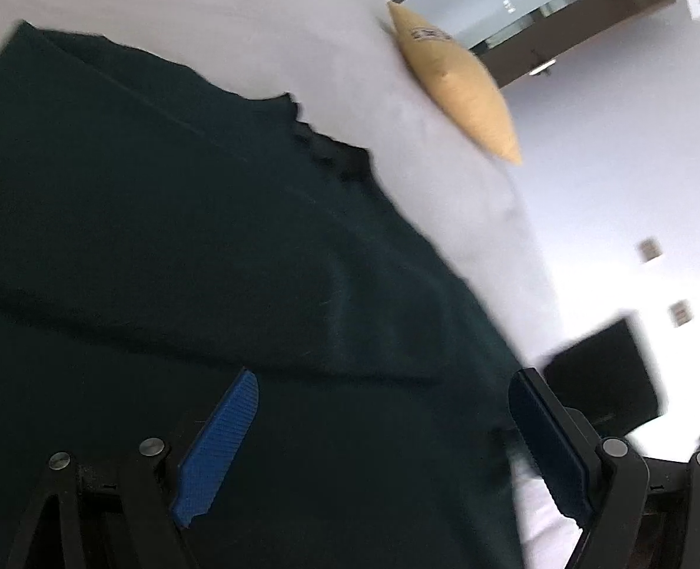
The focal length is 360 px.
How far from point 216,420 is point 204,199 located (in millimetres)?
161

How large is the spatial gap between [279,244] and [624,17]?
9.984 ft

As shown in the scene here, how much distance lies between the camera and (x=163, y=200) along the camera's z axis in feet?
0.61

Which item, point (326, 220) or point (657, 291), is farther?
point (657, 291)

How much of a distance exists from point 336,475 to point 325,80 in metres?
0.47

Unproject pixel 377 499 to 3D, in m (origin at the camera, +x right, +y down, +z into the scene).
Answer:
(0.016, 0.149, 0.220)

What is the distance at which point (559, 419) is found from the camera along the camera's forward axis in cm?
7.8

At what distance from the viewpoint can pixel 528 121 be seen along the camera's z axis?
6.980 feet

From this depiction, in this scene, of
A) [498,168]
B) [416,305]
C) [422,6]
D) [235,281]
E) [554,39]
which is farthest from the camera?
[422,6]

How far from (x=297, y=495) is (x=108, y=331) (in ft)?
0.44

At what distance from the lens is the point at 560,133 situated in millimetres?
1920

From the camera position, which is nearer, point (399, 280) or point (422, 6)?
point (399, 280)

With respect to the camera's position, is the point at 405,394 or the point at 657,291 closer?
the point at 405,394

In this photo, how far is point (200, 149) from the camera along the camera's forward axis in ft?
0.73

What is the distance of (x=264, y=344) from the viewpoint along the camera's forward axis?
0.682ft

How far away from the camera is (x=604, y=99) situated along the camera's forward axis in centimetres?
169.8

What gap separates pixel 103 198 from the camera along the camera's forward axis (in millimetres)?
161

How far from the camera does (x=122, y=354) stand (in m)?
0.15

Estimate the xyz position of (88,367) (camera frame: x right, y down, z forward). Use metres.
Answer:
(-0.122, 0.039, 0.133)

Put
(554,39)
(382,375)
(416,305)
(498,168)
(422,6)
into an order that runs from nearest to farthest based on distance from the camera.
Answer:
1. (382,375)
2. (416,305)
3. (498,168)
4. (554,39)
5. (422,6)

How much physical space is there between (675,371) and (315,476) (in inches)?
67.74

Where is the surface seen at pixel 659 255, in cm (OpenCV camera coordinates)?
(148.7, -13.1, 128.0)

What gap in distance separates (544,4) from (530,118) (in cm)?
191.0
